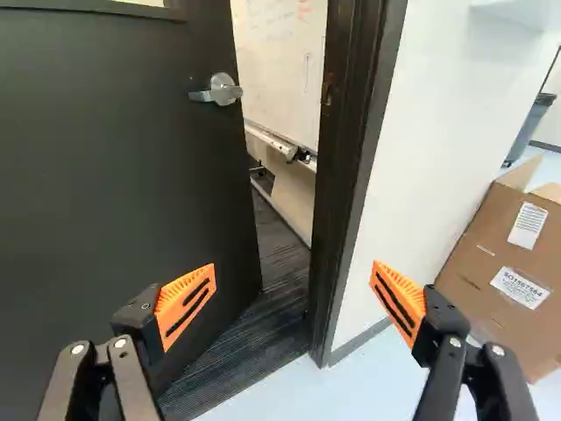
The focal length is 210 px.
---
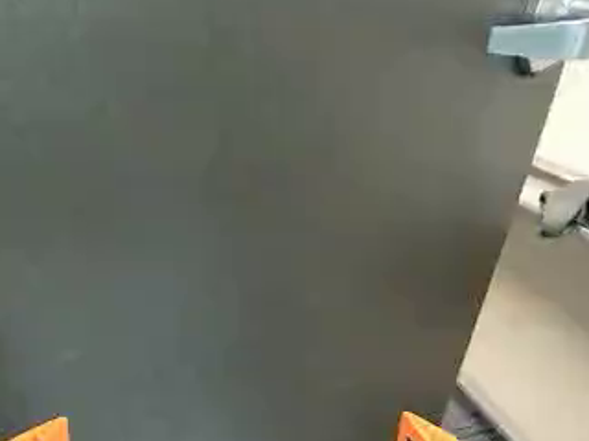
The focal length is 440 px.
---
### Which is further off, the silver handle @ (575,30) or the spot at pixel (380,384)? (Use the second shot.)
The spot at pixel (380,384), I'd say.

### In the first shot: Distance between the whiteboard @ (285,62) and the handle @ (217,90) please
It's about 28.2 in.

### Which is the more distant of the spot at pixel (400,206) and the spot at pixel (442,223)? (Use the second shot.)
The spot at pixel (442,223) sits farther back.

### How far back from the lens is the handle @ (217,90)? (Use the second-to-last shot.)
That's 20.8 in.

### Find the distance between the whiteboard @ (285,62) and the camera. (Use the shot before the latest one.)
It's 41.3 in away.

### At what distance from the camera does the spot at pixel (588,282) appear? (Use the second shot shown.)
The spot at pixel (588,282) sits about 39.4 in away.

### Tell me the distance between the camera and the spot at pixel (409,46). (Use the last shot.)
It's about 11.3 in away.

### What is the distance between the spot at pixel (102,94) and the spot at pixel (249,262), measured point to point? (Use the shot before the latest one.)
~30.4 in

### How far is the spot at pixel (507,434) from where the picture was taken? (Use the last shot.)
The depth is 44.1 in.

